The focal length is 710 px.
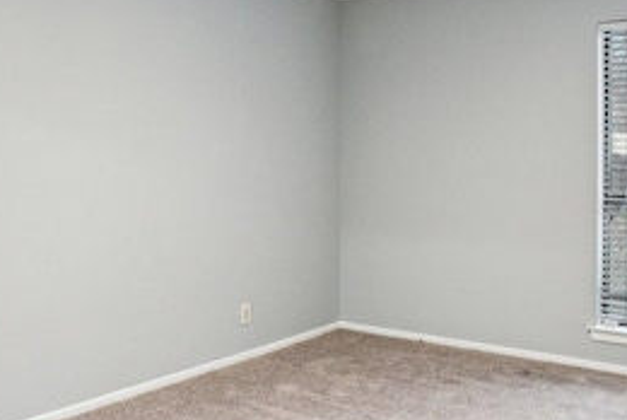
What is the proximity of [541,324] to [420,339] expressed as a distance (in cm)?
87

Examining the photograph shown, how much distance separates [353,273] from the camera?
5173mm

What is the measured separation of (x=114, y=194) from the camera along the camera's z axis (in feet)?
12.2

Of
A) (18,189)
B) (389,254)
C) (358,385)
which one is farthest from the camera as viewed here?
(389,254)

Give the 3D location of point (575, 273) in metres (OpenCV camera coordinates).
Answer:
(1.58, 0.38, 4.14)

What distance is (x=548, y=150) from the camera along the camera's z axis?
13.8ft

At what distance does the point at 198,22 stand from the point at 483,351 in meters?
2.69

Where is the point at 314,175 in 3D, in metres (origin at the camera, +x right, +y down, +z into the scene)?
(0.02, -0.25, 4.97)

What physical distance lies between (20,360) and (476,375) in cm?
238

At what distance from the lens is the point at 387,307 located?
501 cm

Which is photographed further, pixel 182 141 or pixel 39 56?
pixel 182 141

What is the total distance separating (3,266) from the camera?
328 cm

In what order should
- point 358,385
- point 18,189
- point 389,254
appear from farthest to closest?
point 389,254
point 358,385
point 18,189

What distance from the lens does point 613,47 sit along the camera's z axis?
13.0ft

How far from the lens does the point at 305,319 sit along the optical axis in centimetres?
494

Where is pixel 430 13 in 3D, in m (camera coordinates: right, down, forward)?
(0.80, -1.33, 4.65)

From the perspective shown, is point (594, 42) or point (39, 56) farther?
point (594, 42)

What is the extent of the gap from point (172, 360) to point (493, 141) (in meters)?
2.34

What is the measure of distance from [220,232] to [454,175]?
1567mm

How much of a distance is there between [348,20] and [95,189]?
236 cm

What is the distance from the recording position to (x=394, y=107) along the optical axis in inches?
192

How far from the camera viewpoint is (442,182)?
4.68m

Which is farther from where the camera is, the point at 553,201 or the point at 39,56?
the point at 553,201
